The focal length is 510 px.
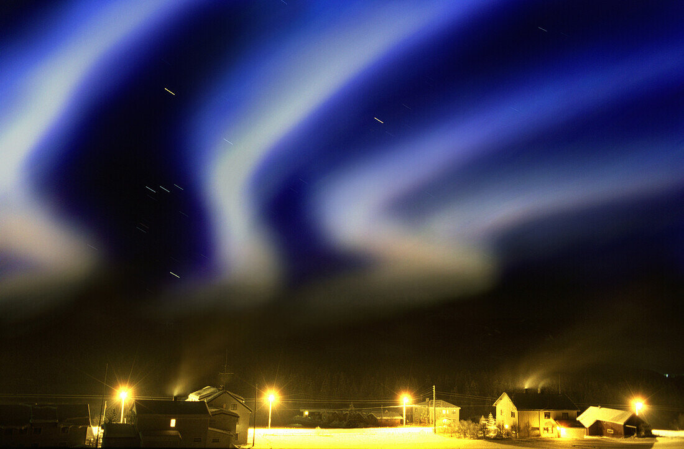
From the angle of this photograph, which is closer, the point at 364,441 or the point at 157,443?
the point at 157,443

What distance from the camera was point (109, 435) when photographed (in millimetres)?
36344

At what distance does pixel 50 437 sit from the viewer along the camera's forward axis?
41.0m

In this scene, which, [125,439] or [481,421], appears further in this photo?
[481,421]

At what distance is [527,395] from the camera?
6662cm

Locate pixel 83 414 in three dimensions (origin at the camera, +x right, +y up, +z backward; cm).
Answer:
(-2191, -1607, -4347)

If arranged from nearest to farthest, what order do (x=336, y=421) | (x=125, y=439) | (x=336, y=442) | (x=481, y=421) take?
1. (x=125, y=439)
2. (x=336, y=442)
3. (x=481, y=421)
4. (x=336, y=421)

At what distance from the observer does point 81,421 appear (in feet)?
141

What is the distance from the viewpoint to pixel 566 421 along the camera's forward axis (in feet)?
207

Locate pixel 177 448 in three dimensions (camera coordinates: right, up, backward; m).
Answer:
(-12.11, -16.50, -37.81)

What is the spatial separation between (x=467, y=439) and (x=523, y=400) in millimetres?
15893

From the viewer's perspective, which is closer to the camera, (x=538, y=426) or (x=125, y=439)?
(x=125, y=439)

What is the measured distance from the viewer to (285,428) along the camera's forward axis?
6241 cm

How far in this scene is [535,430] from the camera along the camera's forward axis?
206 feet

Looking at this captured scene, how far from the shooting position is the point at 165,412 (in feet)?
133

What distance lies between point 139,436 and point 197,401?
633 cm

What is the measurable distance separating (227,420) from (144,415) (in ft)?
22.8

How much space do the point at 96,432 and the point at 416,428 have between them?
38782mm

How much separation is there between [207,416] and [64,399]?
48371 mm

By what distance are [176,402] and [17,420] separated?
40.3ft

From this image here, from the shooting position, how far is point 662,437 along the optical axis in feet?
187

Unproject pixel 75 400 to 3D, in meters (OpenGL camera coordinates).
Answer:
(-39.39, -25.97, -75.94)

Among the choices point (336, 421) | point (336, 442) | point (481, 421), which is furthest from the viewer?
point (336, 421)
